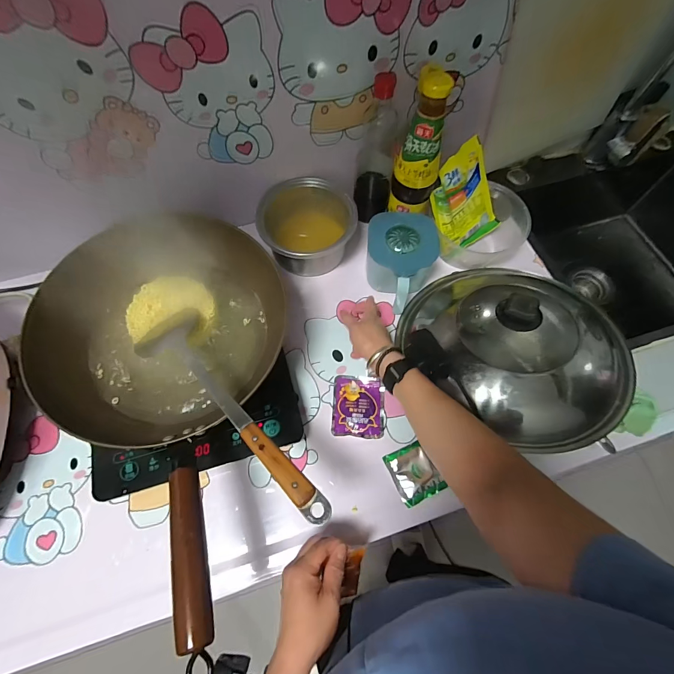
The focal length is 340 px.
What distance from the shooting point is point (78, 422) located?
434 mm

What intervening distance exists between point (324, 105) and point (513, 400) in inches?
20.19

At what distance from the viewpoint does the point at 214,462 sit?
1.513 ft

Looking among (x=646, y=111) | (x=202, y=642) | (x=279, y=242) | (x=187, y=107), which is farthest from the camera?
(x=646, y=111)

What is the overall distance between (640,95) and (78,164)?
36.58 inches

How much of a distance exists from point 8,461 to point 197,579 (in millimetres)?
352

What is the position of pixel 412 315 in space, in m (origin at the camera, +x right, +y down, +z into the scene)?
(0.125, -0.035, 0.570)

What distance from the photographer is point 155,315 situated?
19.88 inches

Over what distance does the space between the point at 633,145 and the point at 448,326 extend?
522 mm

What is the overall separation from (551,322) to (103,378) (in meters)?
0.657

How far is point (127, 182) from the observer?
51.6cm

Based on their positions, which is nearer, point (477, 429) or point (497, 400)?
point (477, 429)

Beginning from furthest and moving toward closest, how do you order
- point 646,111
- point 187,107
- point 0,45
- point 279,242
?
point 646,111 → point 279,242 → point 187,107 → point 0,45

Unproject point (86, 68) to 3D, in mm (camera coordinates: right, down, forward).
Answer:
(-283, -304, 388)

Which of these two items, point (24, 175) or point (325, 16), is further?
point (24, 175)

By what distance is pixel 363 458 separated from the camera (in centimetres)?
48.9

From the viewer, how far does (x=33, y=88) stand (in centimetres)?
39.1

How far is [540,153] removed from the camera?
0.743 meters

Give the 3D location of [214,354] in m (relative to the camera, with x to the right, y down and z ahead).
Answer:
(-0.172, 0.024, 0.480)

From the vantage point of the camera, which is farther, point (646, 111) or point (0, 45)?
point (646, 111)

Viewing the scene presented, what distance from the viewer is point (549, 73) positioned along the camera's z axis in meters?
0.585

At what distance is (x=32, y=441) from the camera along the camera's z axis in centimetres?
49.5

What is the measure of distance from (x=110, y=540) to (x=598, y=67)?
1.196m
